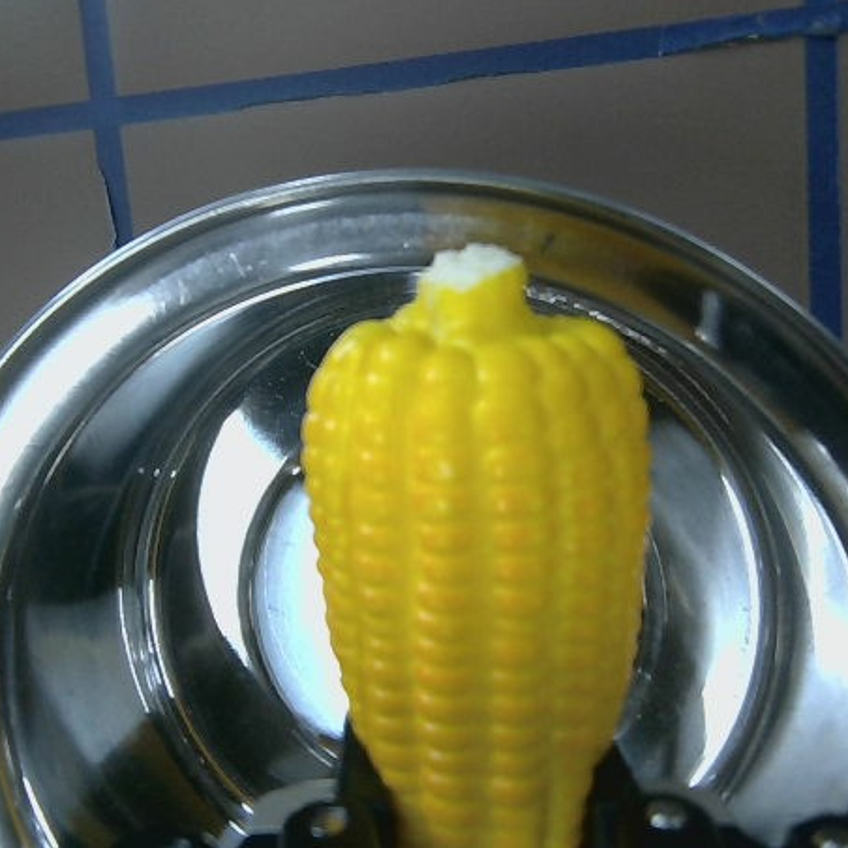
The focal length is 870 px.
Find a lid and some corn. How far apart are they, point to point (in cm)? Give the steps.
Lid: pixel (117, 672), depth ~ 25.7 cm
Corn: pixel (475, 449), depth ~ 11.6 cm
Offset across the image ~ 11.7 cm
Depth offset = 25.7 - 11.6 = 14.1 cm
Total distance = sqrt(offset across the image**2 + depth offset**2) = sqrt(11.7**2 + 14.1**2) = 18.3 cm
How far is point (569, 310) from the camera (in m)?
0.188
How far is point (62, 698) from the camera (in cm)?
23.4
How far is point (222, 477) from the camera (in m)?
0.278
